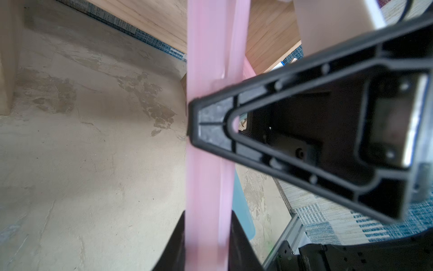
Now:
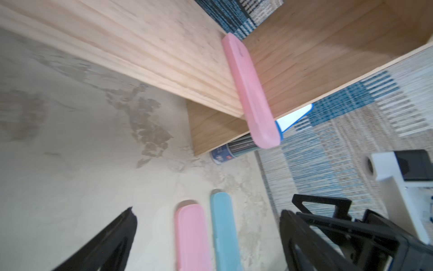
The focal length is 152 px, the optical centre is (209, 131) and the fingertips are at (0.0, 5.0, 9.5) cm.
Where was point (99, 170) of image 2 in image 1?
[124, 136]
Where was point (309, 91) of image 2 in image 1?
[280, 49]
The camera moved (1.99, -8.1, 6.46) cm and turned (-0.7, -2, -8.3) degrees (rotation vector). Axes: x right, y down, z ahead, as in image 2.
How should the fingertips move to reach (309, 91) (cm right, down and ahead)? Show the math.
Same point in image 1: (280, 49)
Lens distortion: small, but non-square pixels can throw off triangulation
Depth by eye ≈ 25.1 cm
Right of the camera ≈ 16.6 cm
Down from the camera ≈ -6.2 cm
From the fingertips = (right, down, depth) - fingertips = (16.6, -6.2, 25.1) - (0.0, 5.0, 9.5) = (16.6, -11.2, 15.6) cm
Would closing now pinch that exact spot? no
